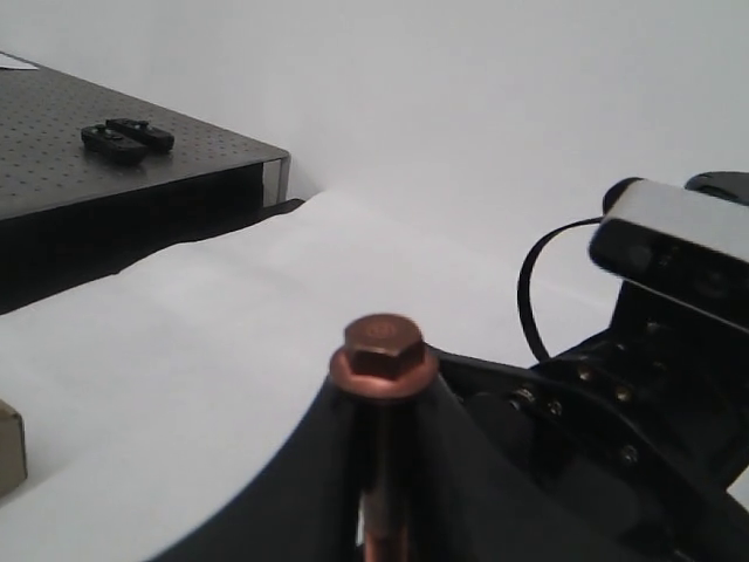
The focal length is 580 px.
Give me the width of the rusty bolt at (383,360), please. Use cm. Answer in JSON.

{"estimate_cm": 1.8}

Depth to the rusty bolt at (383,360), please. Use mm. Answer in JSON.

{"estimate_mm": 93}

